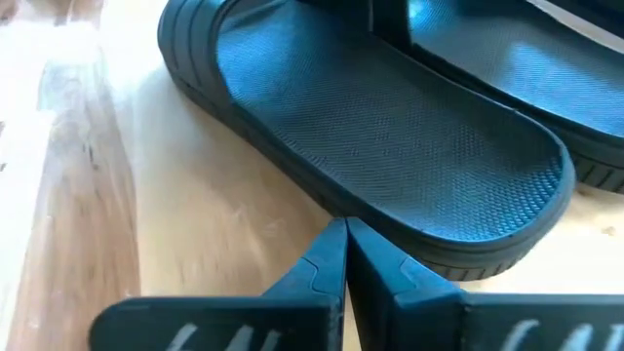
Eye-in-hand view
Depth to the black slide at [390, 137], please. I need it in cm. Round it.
13 cm.

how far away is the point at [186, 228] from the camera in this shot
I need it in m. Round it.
0.13 m.

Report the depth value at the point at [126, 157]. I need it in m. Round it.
0.16 m.

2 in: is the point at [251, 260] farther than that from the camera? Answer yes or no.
Yes.

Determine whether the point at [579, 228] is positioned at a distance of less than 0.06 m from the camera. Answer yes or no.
No.

